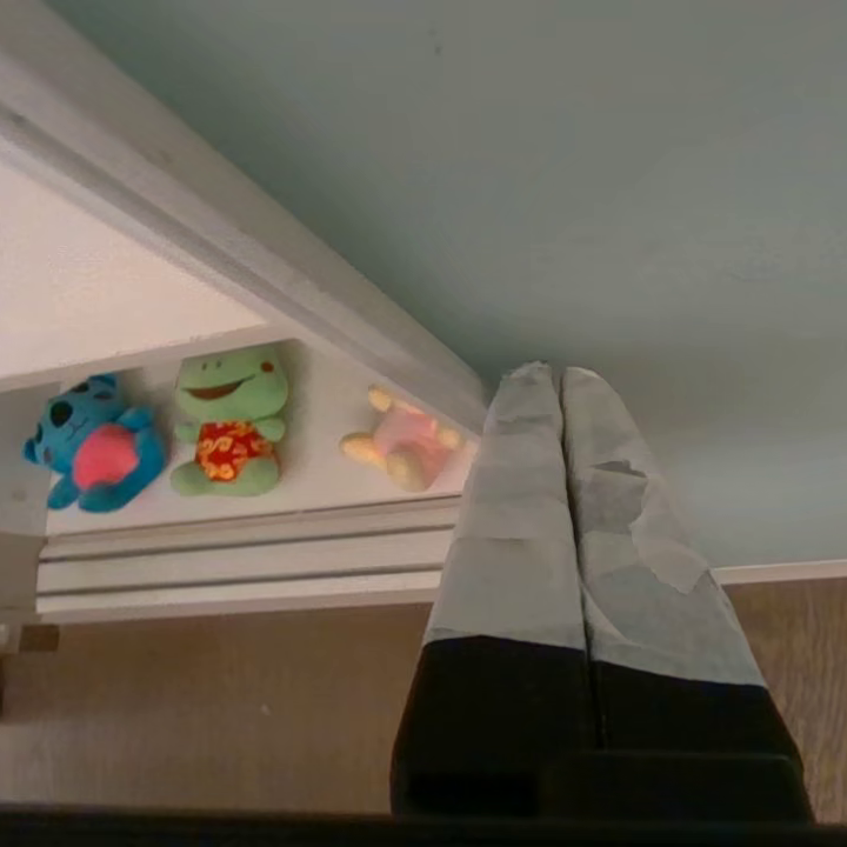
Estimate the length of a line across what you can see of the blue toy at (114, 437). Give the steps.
Real size ≈ 13.5 cm
Opposite edges: (50, 468), (151, 420)
Size in the image = √((151 − 50)² + (468 − 420)²) = 112 px
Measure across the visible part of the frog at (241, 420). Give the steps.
Real size ≈ 11.9 cm
Opposite edges: (184, 418), (285, 423)
Size in the image = √((285 − 184)² + (423 − 418)²) = 101 px
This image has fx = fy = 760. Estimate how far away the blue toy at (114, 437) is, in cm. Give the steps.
Distance = focal length × real size / size in the image = 760 × 13.5 / 112 = 91.6 cm
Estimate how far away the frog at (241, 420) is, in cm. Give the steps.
Distance = focal length × real size / size in the image = 760 × 11.9 / 101 = 89.5 cm
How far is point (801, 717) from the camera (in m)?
0.738
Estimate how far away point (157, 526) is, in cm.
92.7
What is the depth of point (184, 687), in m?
0.949
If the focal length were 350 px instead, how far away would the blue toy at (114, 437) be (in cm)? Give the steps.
Distance = focal length × real size / size in the image = 350 × 13.5 / 112 = 42.2 cm
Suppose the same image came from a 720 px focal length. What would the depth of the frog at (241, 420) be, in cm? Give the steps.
Distance = focal length × real size / size in the image = 720 × 11.9 / 101 = 84.8 cm
